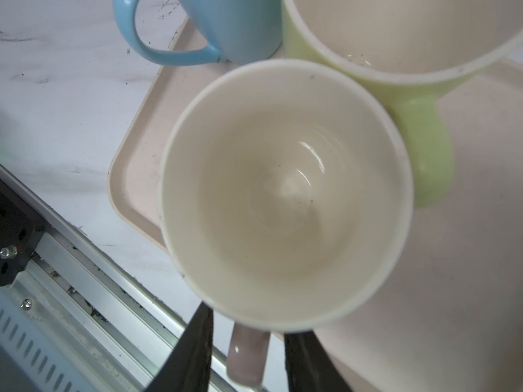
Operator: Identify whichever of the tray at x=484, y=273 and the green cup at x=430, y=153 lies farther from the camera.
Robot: the tray
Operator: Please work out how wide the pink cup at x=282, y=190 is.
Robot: 3.1 inches
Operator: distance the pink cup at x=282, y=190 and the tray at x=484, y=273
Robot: 5.5 inches
